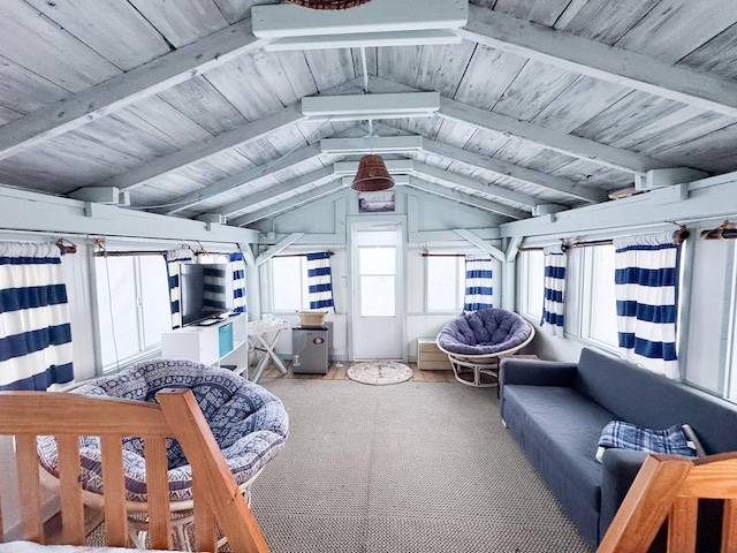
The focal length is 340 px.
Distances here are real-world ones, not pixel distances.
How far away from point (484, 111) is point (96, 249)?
3137 millimetres

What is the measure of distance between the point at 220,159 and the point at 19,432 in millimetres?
2418

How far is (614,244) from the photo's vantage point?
2893mm

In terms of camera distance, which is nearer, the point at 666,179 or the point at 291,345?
the point at 666,179

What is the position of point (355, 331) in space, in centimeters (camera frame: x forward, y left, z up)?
(552, 22, -89)

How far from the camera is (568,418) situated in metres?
2.55

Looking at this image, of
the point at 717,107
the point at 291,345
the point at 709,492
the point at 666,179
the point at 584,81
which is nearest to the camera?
the point at 709,492

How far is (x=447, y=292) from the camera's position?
17.8ft

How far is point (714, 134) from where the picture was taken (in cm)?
174

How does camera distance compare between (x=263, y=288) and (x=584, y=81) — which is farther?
(x=263, y=288)

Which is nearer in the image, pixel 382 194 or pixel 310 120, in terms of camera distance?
pixel 310 120

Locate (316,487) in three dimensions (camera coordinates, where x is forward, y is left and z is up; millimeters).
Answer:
(2424, 375, -1511)

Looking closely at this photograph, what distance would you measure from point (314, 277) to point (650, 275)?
4.05 m

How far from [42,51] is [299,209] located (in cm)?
418

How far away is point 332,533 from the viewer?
2.01m

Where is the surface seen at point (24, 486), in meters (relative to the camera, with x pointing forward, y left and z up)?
(0.85, 0.86, -0.53)

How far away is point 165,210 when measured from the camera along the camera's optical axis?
3.34 metres

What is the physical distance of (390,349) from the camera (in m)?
5.53

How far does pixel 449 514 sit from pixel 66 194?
3.38 meters

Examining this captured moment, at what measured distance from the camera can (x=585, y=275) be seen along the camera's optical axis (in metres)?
3.62

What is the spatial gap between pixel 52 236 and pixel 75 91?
54.0 inches

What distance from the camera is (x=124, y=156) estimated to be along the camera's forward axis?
2184mm

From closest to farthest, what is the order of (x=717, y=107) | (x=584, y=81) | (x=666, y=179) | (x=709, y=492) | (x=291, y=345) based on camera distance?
(x=709, y=492), (x=717, y=107), (x=584, y=81), (x=666, y=179), (x=291, y=345)
